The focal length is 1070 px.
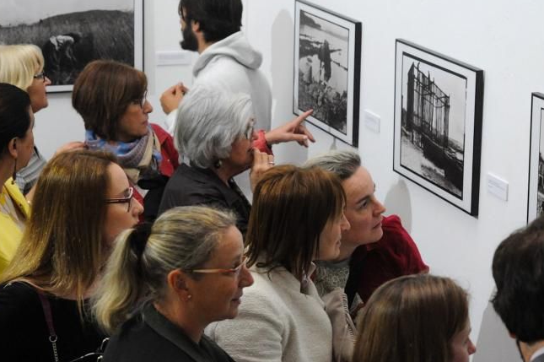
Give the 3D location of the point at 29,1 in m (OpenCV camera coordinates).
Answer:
(-2.03, -1.51, 9.16)

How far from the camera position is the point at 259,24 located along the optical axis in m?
9.21

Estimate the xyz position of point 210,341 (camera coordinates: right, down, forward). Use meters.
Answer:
(-0.19, 0.49, 3.26)

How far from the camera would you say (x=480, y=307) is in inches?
230

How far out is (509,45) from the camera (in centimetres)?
543

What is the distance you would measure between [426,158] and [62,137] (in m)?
4.20

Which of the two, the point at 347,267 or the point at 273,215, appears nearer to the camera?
the point at 273,215

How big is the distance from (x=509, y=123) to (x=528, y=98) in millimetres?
222

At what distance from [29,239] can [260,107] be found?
4.03m

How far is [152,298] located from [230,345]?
0.68 metres

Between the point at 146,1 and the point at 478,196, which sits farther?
the point at 146,1

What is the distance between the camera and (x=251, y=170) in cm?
568

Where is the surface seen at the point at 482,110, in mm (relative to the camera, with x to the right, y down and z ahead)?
(1132, -381, 5740)

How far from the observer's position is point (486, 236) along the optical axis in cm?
579

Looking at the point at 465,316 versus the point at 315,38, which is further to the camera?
the point at 315,38

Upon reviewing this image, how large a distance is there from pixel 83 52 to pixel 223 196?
4339mm

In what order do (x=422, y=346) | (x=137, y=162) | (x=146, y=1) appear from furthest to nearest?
1. (x=146, y=1)
2. (x=137, y=162)
3. (x=422, y=346)

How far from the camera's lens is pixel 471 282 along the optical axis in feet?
19.6

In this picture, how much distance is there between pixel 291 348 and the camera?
3.86m

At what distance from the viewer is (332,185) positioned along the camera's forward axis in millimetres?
3929

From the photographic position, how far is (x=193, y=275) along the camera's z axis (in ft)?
10.1

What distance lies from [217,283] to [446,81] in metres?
3.26

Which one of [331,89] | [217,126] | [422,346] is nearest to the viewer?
[422,346]
